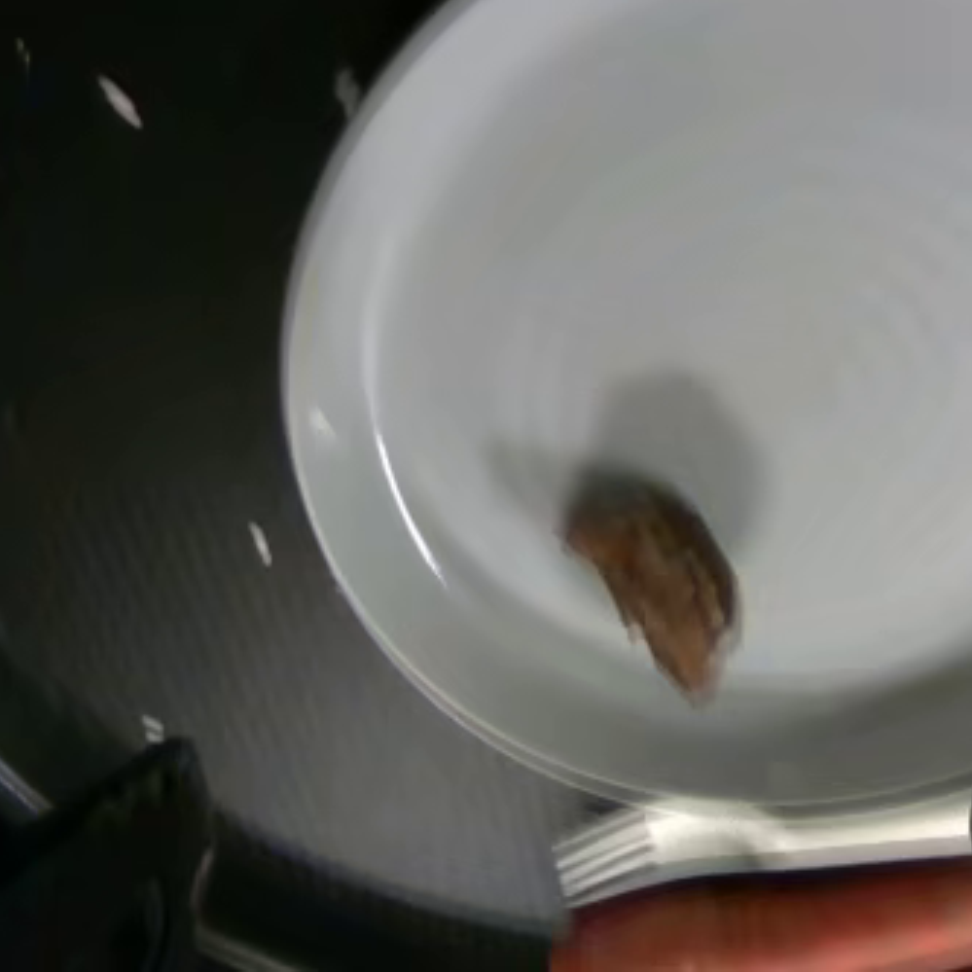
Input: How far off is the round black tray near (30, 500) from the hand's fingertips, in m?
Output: roughly 0.166 meters
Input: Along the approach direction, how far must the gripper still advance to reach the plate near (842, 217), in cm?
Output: Something like 10.2 centimeters.
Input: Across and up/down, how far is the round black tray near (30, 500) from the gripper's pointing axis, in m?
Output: It's 0.123 meters to the left and 0.028 meters down in the gripper's frame.
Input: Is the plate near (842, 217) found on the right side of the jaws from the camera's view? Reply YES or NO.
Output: YES.
